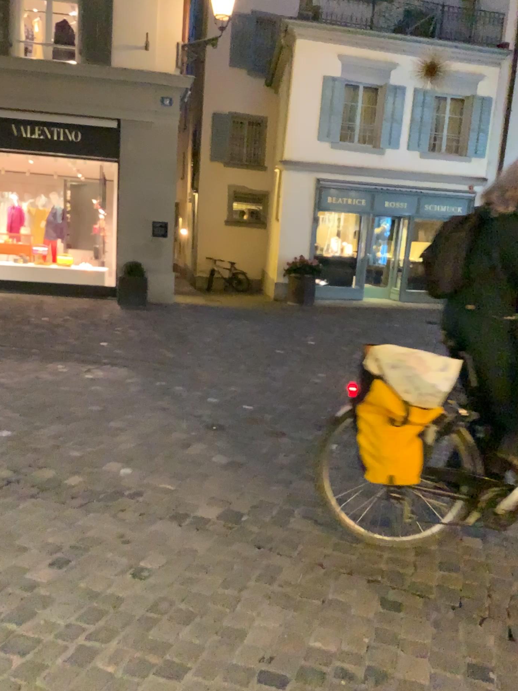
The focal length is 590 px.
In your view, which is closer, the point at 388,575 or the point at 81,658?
the point at 81,658

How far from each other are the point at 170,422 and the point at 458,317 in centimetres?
231

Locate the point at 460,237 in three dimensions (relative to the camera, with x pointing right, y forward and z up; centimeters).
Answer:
(80, 234, 43)

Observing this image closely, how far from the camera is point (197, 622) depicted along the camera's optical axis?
203 cm

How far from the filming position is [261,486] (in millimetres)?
3179

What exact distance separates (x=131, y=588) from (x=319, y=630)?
2.30 ft

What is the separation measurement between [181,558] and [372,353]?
114 centimetres

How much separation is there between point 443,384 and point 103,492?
1.82 meters

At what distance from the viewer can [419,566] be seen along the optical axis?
8.16ft

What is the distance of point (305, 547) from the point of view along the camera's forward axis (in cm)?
260

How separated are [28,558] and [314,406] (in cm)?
270

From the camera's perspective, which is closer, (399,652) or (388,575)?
(399,652)

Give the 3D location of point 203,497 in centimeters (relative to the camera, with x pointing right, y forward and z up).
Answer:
(-28, 300, -77)

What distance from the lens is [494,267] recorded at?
2242mm

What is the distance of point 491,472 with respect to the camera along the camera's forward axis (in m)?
2.58

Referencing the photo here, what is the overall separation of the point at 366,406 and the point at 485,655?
92 cm

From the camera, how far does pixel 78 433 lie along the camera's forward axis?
373 centimetres

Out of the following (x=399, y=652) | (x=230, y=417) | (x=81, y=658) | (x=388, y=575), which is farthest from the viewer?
(x=230, y=417)

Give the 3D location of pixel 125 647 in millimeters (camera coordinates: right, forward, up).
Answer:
(-421, 1875, -953)

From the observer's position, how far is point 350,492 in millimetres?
2855

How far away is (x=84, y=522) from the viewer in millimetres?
2661

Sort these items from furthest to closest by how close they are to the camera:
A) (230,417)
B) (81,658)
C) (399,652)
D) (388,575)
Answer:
(230,417) → (388,575) → (399,652) → (81,658)
